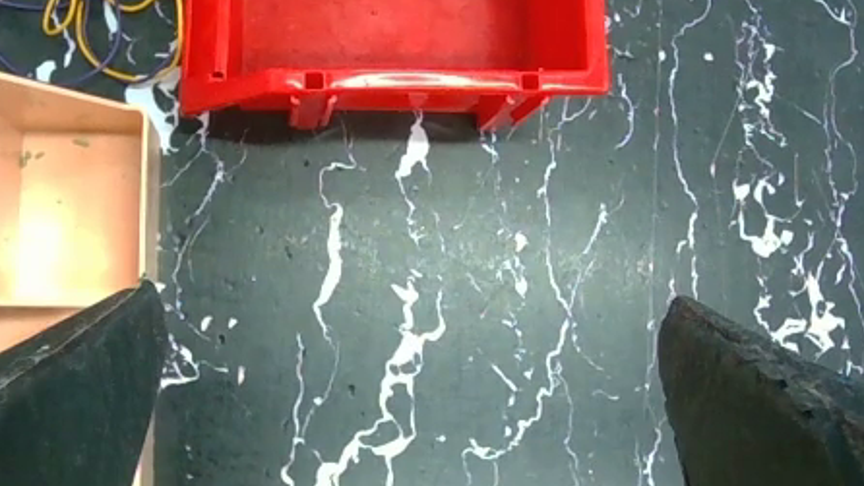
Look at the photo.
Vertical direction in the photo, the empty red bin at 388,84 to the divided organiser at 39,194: down.
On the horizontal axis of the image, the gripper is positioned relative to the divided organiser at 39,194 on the right.
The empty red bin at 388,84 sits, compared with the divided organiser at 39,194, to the right in the photo.
